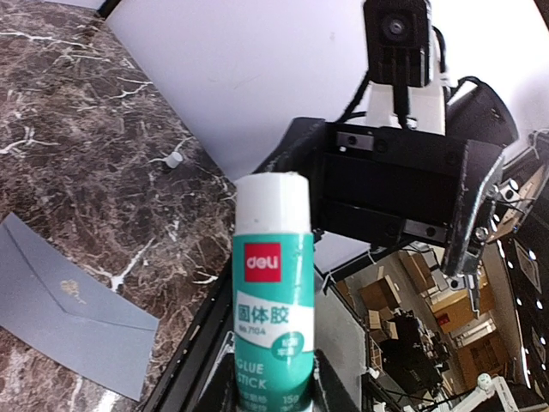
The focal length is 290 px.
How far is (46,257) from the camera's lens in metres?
0.25

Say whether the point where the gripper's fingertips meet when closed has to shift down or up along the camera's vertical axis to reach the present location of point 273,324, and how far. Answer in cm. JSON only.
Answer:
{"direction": "up", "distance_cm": 2.5}

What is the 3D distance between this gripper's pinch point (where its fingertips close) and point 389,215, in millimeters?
106

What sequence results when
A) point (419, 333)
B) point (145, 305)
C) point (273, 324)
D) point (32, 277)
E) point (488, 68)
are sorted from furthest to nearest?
point (419, 333)
point (488, 68)
point (145, 305)
point (32, 277)
point (273, 324)

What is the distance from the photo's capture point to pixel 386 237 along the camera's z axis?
0.16 m

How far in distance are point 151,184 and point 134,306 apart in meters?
0.21

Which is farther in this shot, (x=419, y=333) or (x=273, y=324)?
(x=419, y=333)

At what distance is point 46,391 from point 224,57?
2.350ft

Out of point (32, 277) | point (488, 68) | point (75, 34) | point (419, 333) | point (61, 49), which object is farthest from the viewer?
point (419, 333)

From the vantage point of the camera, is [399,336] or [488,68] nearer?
[488,68]

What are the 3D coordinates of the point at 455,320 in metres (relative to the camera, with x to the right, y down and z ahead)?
(3.731, 2.237, 4.702)

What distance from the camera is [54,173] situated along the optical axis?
0.31 meters

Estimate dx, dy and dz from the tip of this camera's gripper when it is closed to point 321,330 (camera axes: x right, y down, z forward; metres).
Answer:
(0.125, 0.234, 0.553)

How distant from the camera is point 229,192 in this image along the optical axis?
65.7cm

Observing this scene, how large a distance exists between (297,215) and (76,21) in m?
0.73

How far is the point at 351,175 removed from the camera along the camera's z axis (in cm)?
16.9

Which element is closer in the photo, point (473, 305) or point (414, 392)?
point (473, 305)

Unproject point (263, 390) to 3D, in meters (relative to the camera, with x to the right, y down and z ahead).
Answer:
(-0.001, 0.048, 0.068)

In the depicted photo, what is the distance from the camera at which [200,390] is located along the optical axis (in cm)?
31.6

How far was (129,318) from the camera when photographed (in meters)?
0.30

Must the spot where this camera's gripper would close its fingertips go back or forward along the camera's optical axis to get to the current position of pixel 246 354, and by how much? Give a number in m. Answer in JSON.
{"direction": "back", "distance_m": 0.021}

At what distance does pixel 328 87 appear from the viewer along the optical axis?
0.63m

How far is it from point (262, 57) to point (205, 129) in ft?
0.77

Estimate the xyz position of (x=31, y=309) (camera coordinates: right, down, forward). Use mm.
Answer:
(-225, 98, 207)

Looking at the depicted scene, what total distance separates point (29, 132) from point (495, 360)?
21.375 feet

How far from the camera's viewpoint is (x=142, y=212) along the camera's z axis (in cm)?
41.1

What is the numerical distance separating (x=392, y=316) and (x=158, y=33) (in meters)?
3.75
